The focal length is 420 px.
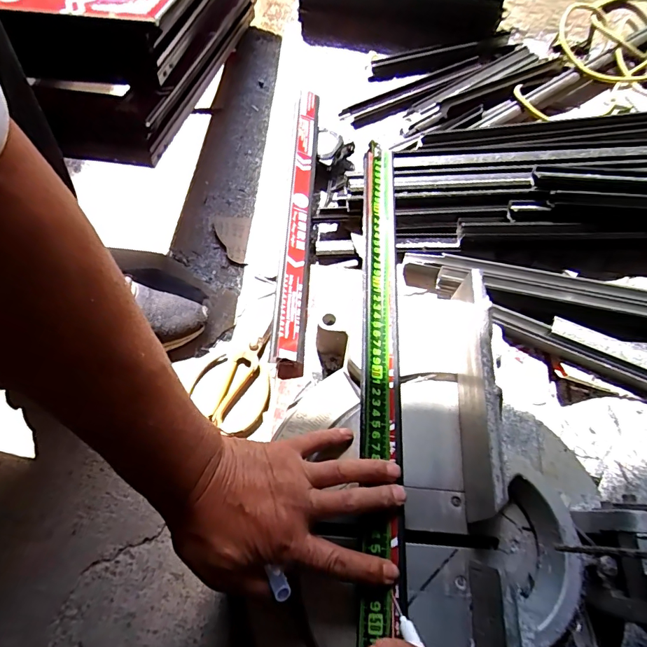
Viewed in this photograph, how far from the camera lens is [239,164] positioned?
695 mm

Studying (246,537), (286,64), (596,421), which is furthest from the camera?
(286,64)

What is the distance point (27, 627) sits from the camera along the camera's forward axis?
424mm

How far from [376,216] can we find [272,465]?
0.295 m

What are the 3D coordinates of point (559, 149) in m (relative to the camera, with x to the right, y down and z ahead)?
(0.357, -0.263, 0.638)

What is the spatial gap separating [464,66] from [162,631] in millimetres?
952

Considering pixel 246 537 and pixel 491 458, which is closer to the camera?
pixel 246 537

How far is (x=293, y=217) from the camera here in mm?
570

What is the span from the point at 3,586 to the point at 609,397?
0.703m

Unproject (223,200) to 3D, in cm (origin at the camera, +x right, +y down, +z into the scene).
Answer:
(-15.7, -19.2, 66.0)

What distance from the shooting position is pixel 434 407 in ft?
1.366

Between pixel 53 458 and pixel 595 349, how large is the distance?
2.129 ft

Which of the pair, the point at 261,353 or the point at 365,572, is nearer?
the point at 365,572

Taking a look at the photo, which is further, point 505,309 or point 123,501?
point 505,309

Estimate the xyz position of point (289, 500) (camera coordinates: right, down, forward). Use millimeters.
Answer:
(-26, 133, 317)

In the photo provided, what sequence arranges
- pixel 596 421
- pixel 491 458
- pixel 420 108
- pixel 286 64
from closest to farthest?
pixel 491 458, pixel 596 421, pixel 420 108, pixel 286 64

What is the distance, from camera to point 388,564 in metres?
0.329

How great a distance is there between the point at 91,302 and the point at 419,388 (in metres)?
0.308

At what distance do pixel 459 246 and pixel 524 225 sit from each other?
0.089 metres

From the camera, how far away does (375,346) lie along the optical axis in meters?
0.414

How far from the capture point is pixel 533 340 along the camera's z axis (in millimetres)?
516

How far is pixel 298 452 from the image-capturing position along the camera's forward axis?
13.83 inches

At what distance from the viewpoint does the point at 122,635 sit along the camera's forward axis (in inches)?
16.57
